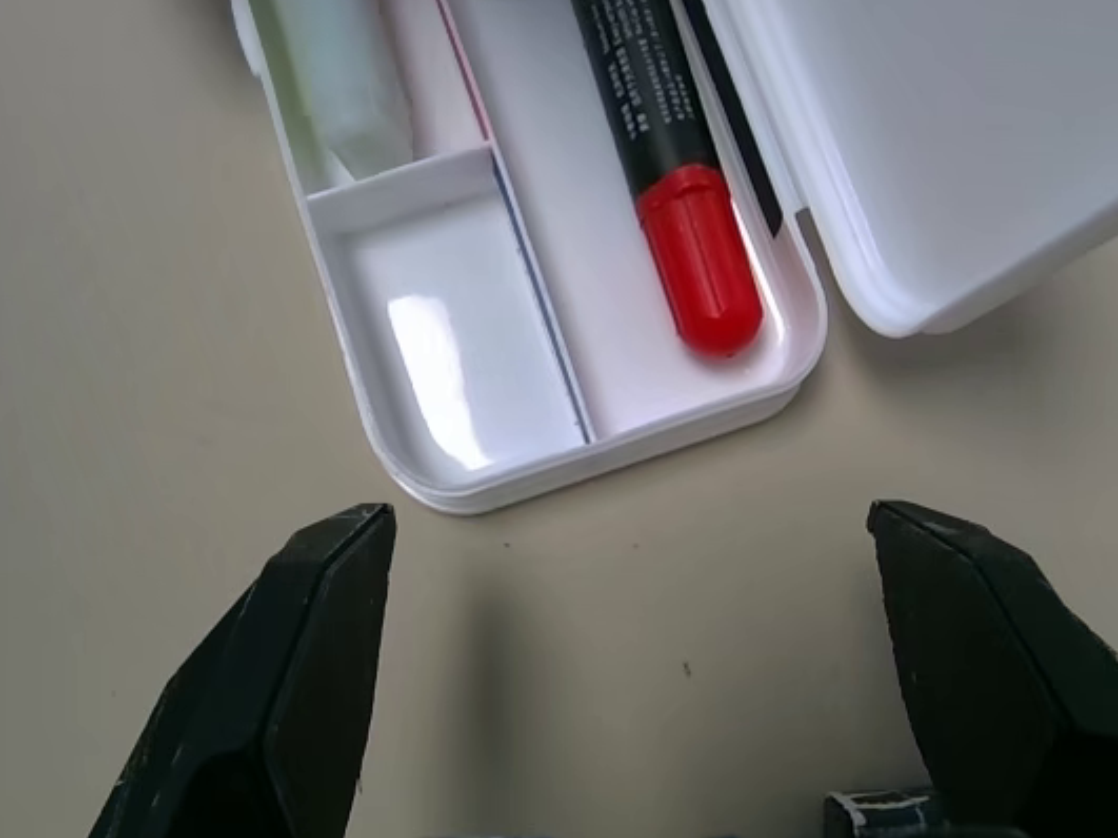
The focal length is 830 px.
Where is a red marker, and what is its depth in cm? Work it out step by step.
Position in the image: (626, 17)
Endpoints: (628, 175), (714, 148)
Apparent size = sqrt((714 - 628)^2 + (175 - 148)^2) = 90 px
Real size ≈ 1.6 cm
Distance from the camera = focal length * real size / apparent size = 830 * 1.6 / 90 = 14.8 cm
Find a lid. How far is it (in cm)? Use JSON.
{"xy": [967, 129], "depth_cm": 11.4}
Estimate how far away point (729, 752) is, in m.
0.145
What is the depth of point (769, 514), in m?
0.152
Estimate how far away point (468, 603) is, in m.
0.151
